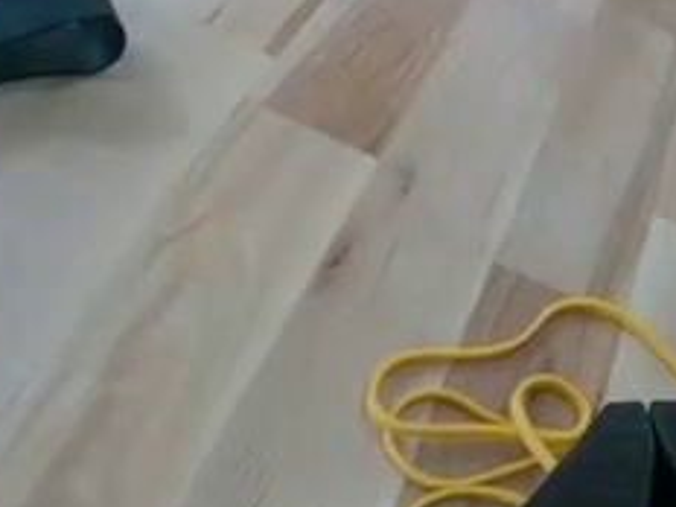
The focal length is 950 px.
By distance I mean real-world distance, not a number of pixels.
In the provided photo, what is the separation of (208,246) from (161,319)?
2.6 cm

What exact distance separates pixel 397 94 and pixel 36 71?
104mm

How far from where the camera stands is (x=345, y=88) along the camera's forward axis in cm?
31.2

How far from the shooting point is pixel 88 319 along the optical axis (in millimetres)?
246

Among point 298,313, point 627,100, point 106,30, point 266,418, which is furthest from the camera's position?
point 627,100

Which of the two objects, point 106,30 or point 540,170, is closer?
point 106,30

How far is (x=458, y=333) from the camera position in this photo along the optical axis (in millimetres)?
262

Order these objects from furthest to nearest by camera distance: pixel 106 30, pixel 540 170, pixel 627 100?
pixel 627 100 → pixel 540 170 → pixel 106 30

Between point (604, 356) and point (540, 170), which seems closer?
point (604, 356)

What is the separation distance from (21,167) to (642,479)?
8.76 inches

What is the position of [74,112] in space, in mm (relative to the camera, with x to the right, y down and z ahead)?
(-70, -39, 285)

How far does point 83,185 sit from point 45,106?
0.029 meters

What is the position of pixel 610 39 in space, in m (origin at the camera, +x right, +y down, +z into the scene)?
(0.106, -0.085, 0.360)

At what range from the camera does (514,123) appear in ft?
1.046

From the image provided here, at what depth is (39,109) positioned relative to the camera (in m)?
0.283

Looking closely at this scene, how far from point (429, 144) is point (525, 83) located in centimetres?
5.3

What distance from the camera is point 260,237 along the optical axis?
270 mm

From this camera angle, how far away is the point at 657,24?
0.373m

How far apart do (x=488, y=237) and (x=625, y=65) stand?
4.49 inches

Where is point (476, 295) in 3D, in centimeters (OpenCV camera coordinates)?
(4.0, 1.2, 27.0)

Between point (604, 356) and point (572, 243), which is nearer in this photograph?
point (604, 356)

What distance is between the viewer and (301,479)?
0.229 m

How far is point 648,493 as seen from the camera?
76mm
